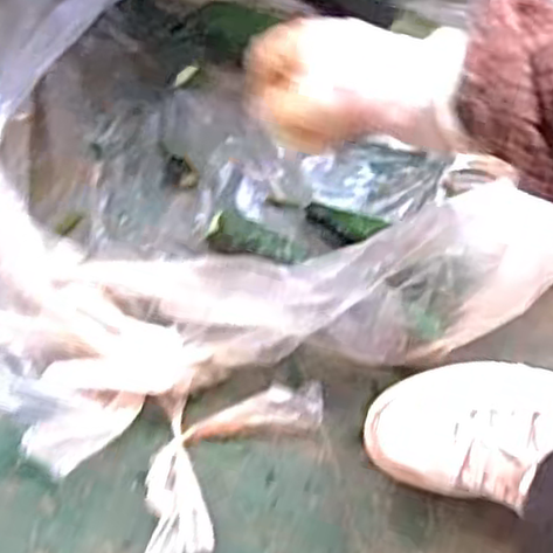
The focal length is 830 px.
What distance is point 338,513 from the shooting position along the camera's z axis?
618 millimetres

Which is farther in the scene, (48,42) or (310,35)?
(48,42)

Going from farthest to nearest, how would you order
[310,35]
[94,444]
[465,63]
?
[94,444] > [310,35] > [465,63]

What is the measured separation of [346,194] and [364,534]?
27.0 cm

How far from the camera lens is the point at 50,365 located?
0.624 metres

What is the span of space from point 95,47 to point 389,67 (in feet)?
1.292

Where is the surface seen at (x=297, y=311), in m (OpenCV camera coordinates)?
(0.015, 0.025, 0.587)

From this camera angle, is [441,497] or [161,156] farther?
[161,156]

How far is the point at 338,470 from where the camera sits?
628 millimetres

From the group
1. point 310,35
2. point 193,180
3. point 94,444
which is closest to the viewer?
point 310,35

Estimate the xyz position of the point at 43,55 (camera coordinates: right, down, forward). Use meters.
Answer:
(-0.177, -0.168, 0.631)

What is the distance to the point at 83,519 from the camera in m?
0.626

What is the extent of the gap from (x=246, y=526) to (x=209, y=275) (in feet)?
0.620

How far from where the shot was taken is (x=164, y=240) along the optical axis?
685 mm

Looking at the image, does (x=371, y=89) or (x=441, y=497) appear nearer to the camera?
(x=371, y=89)

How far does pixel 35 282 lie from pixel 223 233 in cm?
14.9

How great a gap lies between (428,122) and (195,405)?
0.324 meters

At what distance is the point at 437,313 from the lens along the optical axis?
0.598 metres

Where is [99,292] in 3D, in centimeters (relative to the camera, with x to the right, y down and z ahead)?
(-13.3, 1.3, 62.2)

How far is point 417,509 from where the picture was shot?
615 mm

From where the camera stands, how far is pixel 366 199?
0.688 metres

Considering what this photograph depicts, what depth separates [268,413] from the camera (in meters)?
0.620

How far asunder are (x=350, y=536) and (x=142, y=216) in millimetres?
303
